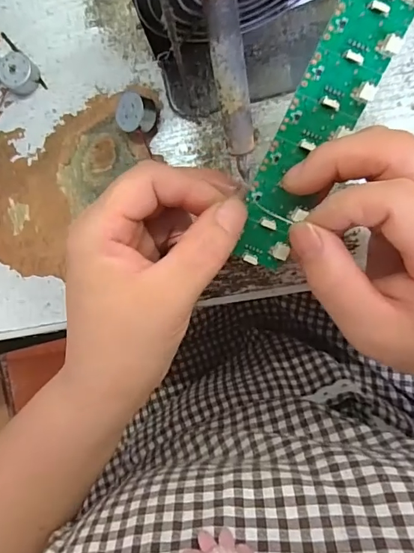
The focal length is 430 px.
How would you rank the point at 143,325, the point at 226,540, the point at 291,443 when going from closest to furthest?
the point at 143,325
the point at 226,540
the point at 291,443

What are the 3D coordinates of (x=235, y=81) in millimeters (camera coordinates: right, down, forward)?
(10, -74, 163)

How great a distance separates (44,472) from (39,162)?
0.19 meters

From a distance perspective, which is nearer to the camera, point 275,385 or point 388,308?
point 388,308

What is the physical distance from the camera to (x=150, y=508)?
0.731 feet

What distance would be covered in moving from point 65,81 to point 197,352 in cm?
30.7

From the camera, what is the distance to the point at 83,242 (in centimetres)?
18.3

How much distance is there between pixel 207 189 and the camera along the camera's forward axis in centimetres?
19.5

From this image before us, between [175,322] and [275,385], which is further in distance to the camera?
[275,385]

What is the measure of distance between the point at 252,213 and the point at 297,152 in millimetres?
34

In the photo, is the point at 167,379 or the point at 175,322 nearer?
the point at 175,322

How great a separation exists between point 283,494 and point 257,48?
0.821ft

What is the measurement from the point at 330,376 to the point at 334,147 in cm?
24.8

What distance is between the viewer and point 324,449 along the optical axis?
0.25 metres

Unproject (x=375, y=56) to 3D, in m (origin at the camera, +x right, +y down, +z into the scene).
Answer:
(0.070, -0.092, 0.185)

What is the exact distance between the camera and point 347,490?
223 mm

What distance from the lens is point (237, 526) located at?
211 millimetres

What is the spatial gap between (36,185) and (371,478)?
256 millimetres

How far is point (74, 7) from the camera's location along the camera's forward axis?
275 millimetres

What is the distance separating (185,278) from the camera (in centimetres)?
18.1

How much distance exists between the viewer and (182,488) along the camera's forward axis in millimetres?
232

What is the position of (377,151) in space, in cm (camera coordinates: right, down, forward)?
(6.7, -4.9, 17.6)

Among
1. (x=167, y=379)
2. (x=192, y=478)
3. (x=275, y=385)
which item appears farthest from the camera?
(x=167, y=379)
